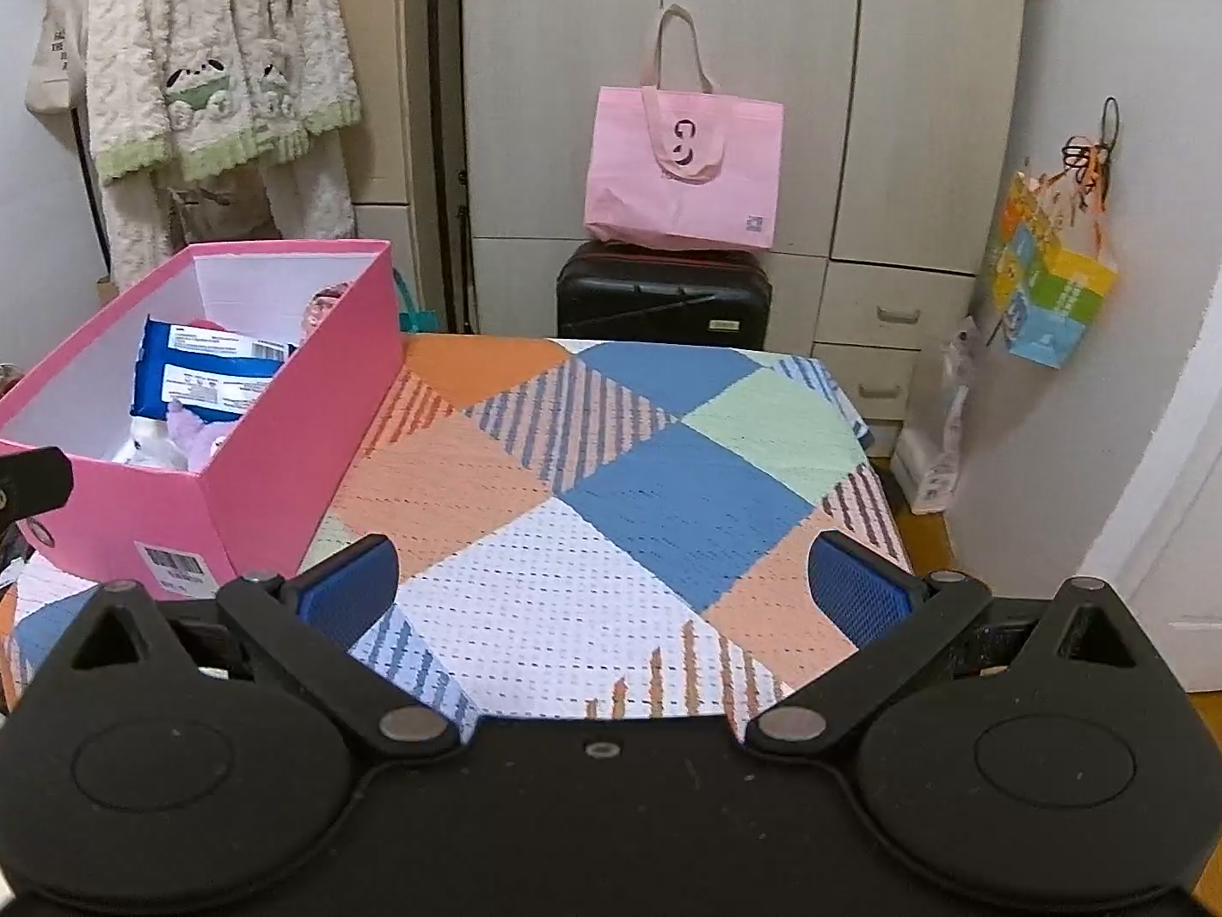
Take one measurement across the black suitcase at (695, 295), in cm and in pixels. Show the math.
Physical size ≈ 35.0 cm
Edge pixels: (555, 287), (772, 300)
Apparent size = √((772 − 555)² + (300 − 287)²) = 217 px
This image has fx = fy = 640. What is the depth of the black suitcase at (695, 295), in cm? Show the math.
Distance = focal length × physical size ÷ apparent size = 640 × 35.0 ÷ 217 = 103.2 cm
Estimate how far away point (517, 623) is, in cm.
31.4
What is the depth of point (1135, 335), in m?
0.633
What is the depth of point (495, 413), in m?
0.472
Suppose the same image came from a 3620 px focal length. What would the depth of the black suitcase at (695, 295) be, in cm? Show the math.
Distance = focal length × physical size ÷ apparent size = 3620 × 35.0 ÷ 217 = 583.9 cm
